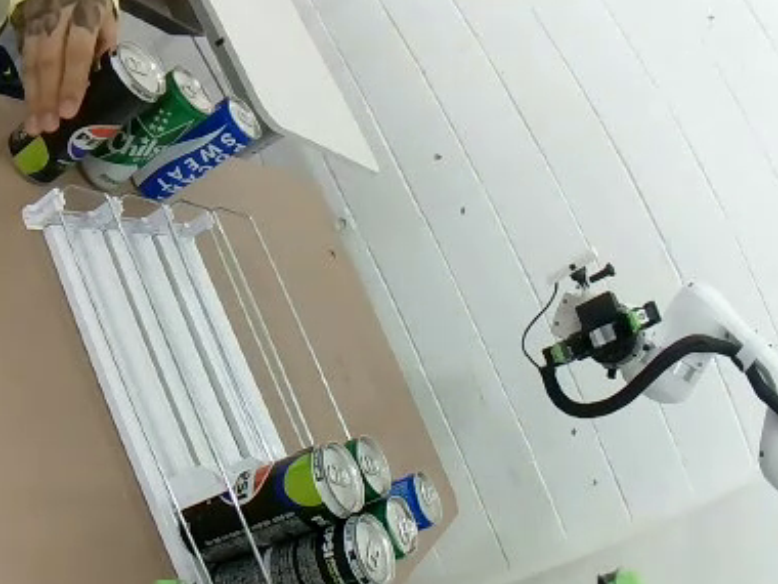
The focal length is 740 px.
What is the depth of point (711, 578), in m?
1.694
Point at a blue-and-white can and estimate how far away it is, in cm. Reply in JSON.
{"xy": [232, 126], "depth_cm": 66.5}
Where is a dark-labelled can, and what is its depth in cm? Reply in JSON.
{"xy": [304, 492], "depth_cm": 49.4}
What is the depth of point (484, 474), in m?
1.983
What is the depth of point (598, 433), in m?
1.824
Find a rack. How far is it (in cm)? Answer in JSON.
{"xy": [187, 402], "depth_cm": 63.6}
